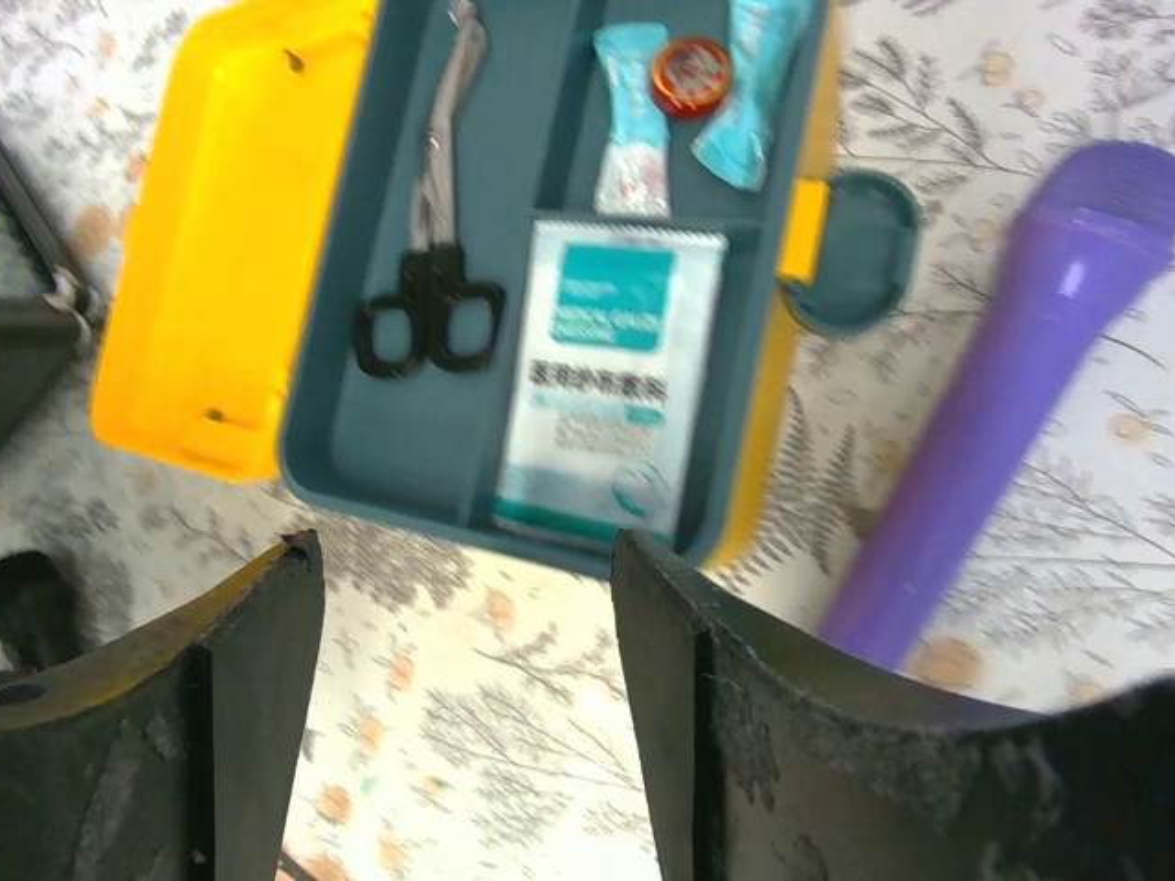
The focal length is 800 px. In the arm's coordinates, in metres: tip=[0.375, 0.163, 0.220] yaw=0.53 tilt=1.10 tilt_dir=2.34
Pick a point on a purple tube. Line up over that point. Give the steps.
Purple tube: at (1093, 234)
Spot straight below the gripper: (686, 567)
Gap right in the picture ≈ 0.145 m
Gap up in the picture ≈ 0.104 m
Picture right, in the arm's axes = (cos(yaw), sin(yaw)) = (cos(0.53), sin(0.53)) = (0.863, 0.506)
Picture up, in the arm's axes = (-sin(yaw), cos(yaw)) = (-0.506, 0.863)
Move = gap right * picture right + gap up * picture up = 0.145 * (0.863, 0.506) + 0.104 * (-0.506, 0.863) = (0.073, 0.163) m
New position = tip + move = (0.375, 0.163) + (0.073, 0.163) = (0.448, 0.326) m
Distance to move = sqrt(0.073^2 + 0.163^2) = 0.179 m
Lined up before the move (within 0.02 m)? 0.179 >= 0.02, so no
